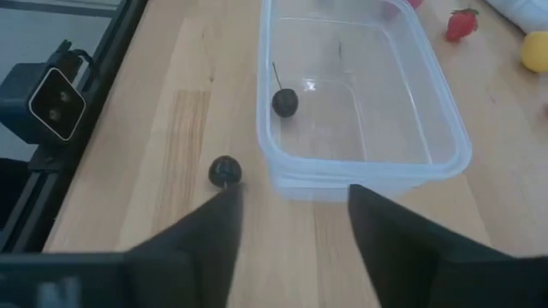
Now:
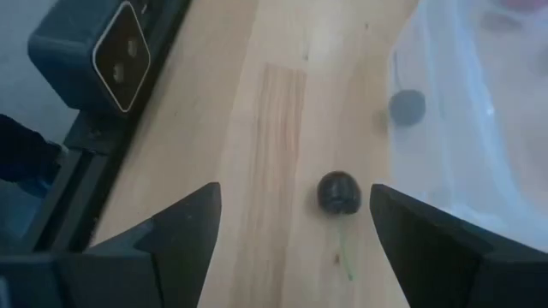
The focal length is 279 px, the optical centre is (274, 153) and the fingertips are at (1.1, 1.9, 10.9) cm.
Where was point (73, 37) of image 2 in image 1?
[17, 96]
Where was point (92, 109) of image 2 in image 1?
[46, 142]
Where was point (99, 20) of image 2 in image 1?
[34, 83]
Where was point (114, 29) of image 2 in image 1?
[45, 86]
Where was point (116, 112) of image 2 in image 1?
[60, 141]
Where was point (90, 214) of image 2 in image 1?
[47, 215]
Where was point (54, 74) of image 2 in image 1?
[10, 122]
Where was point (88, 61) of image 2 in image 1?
[26, 110]
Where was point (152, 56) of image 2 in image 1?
[89, 99]
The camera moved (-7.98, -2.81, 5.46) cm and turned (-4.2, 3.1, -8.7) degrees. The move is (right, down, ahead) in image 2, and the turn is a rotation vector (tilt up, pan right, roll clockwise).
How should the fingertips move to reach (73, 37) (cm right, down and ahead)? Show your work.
Match in image 1: (17, 96)
Lens distortion: small
Corrected for the turn = (17, 96) rotated by (4.2, -3.1, 8.7) degrees = (-5, 28)
Shift in x = -5 - 73 = -78 px
Pixels from centre = -5 - 274 = -279 px
Depth = (focal length · move right - pixels from centre · move ahead) / shift = (279 · (-7.98) - (-279) · 5.46) / (-78) = (-2226.42 - (-1523.34)) / (-78) = -703.08 / (-78) = 9.0 cm
Right of the camera ≈ -6.6 cm
Down from the camera ≈ -3.9 cm
From the fingertips = (right, down, depth) - fingertips = (-6.6, -3.9, 9.0) - (1.1, 1.9, 10.9) = (-7.7, -5.8, -1.9) cm
Between the fingers? no
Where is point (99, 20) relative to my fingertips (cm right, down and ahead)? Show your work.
Match in image 1: (34, 83)
Lens distortion: small
Corrected for the turn = (34, 83) rotated by (4.2, -3.1, 8.7) degrees = (16, 17)
Shift in x = 16 - 99 = -83 px
Pixels from centre = 16 - 274 = -258 px
Depth = (focal length · move right - pixels from centre · move ahead) / shift = (279 · (-7.98) - (-258) · 5.46) / (-83) = (-2226.42 - (-1408.68)) / (-83) = -817.74 / (-83) = 9.9 cm
Right of the camera = (x - centre x) · depth / focal length = (99 - 274) · 9.9 / 279 = -6.2 cm
Down from the camera = (y - centre y) · depth / focal length = (20 - 153) · 9.9 / 279 = -4.7 cm
From the fingertips = (right, down, depth) - fingertips = (-6.2, -4.7, 9.9) - (1.1, 1.9, 10.9) = (-7.3, -6.6, -1.0) cm
Between the fingers? no
